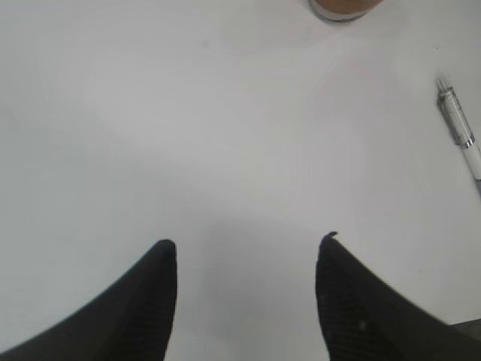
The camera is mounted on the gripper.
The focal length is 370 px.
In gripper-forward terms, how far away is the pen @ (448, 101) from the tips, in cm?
21.3 centimeters
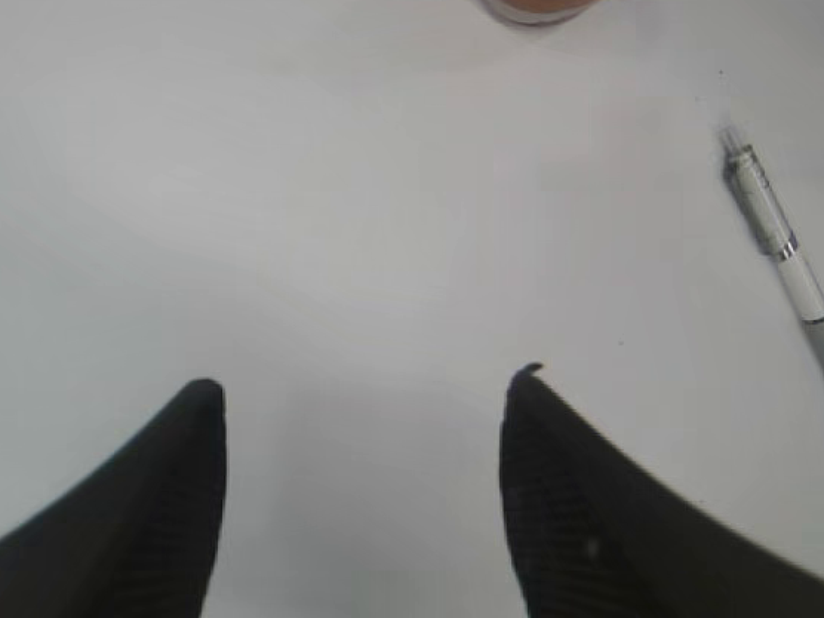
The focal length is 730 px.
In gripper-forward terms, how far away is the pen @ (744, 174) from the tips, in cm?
21.3 centimeters
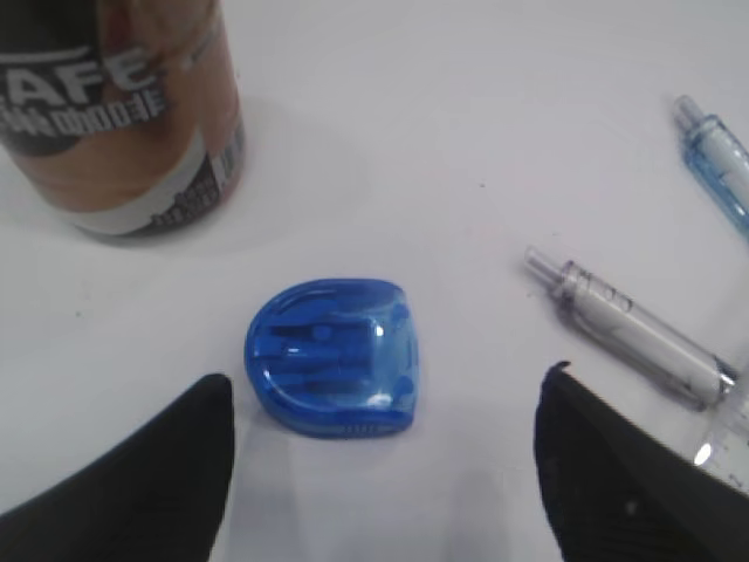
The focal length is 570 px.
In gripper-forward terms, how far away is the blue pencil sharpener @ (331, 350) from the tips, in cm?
1.6 centimeters
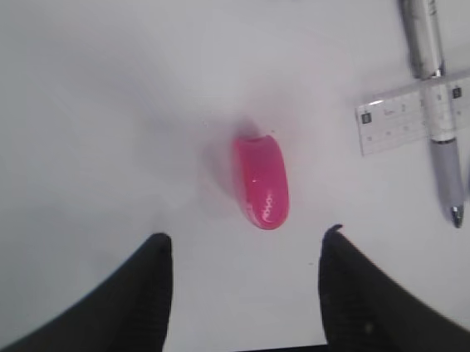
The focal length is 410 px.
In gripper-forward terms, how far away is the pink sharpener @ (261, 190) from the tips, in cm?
5.0 centimeters
